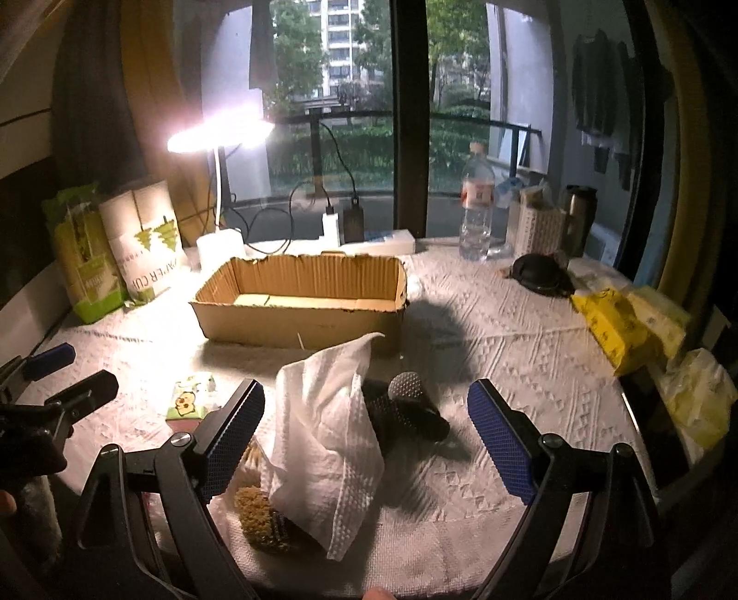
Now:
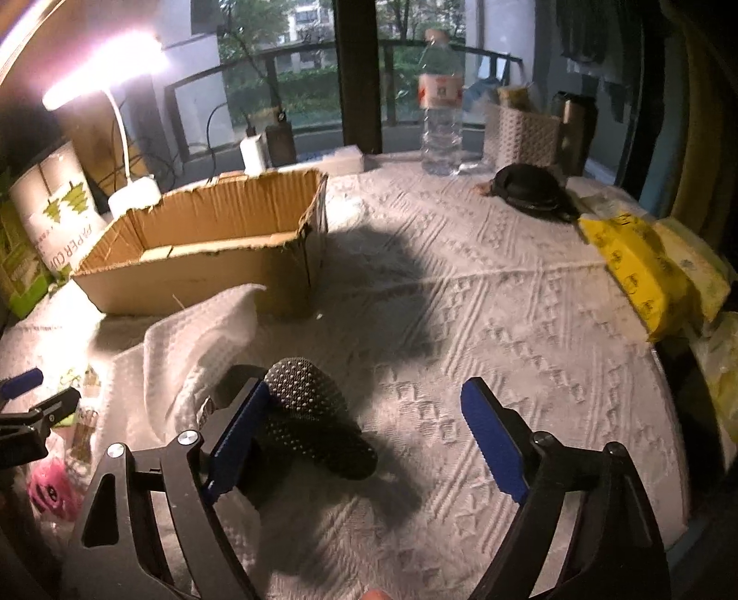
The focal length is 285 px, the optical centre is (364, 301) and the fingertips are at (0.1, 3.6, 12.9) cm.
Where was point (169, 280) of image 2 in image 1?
[299, 323]
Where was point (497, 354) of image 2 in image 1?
[510, 381]
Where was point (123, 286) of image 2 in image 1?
[246, 321]
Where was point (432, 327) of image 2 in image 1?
[471, 366]
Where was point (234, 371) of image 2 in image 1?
[367, 382]
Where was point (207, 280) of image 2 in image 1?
[335, 327]
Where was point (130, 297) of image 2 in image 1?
[251, 330]
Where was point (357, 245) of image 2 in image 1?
[420, 313]
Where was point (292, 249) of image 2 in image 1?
[399, 315]
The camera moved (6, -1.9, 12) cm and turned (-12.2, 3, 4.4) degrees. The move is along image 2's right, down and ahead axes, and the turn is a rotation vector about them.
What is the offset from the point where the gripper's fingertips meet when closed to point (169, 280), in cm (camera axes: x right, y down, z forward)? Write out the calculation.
In image 1: (299, 323)
Lens distortion: too large to triangulate
Depth ≈ 17.0 cm
Right of the camera ≈ -14.1 cm
Down from the camera ≈ -1.5 cm
From the fingertips = (right, down, depth) - fingertips = (-14.1, -1.5, 17.0) - (0.1, 3.6, 12.9) = (-14.2, -5.1, 4.1) cm
Between the fingers? no
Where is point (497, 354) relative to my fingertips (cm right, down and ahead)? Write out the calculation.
In image 1: (510, 381)
Lens distortion: too large to triangulate
Depth ≈ 16.9 cm
Right of the camera ≈ 8.6 cm
Down from the camera ≈ 3.4 cm
From the fingertips = (right, down, depth) - fingertips = (8.6, 3.4, 16.9) - (0.1, 3.6, 12.9) = (8.5, -0.2, 4.0) cm
Between the fingers? no
